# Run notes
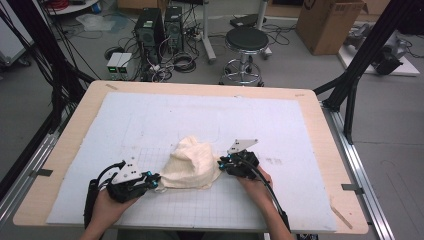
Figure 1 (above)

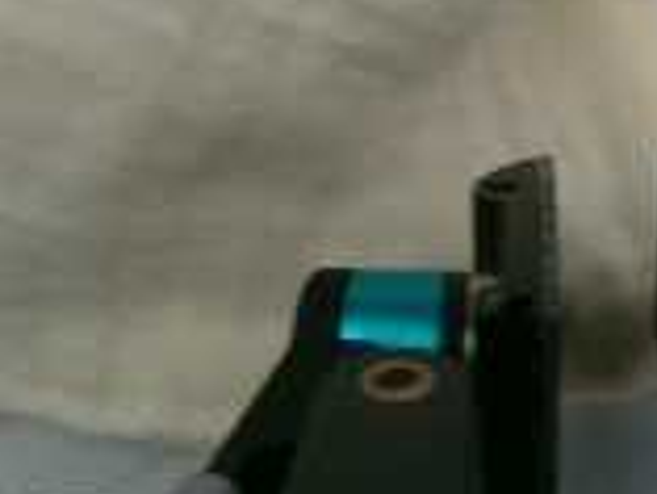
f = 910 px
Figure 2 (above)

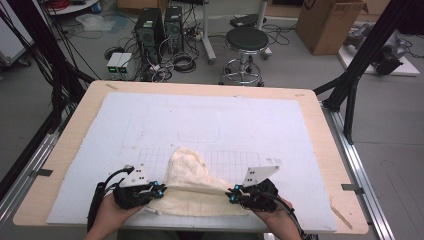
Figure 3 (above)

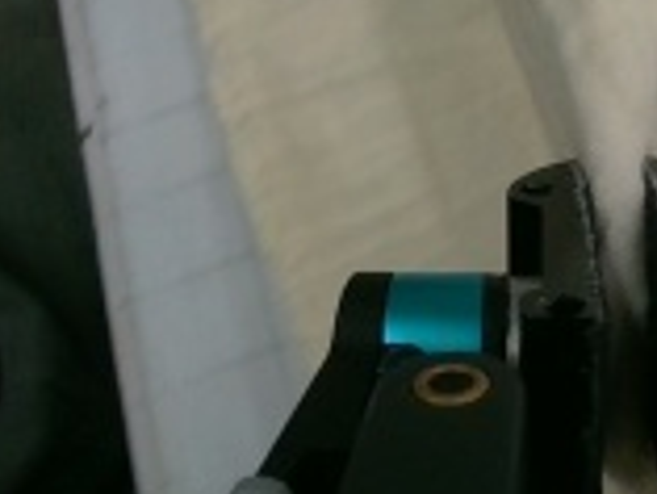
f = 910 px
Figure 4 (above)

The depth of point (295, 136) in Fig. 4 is 181 millimeters.
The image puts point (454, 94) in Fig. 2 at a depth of 108 millimeters.
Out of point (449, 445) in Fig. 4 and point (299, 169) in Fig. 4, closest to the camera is point (449, 445) in Fig. 4.
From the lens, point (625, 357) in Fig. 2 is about 91 millimeters away.
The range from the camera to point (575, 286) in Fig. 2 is 95 millimeters.
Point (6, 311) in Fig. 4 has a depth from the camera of 301 millimeters.
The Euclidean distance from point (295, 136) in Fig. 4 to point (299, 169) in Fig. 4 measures 8 millimeters.
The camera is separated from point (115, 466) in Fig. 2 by 97 millimeters.
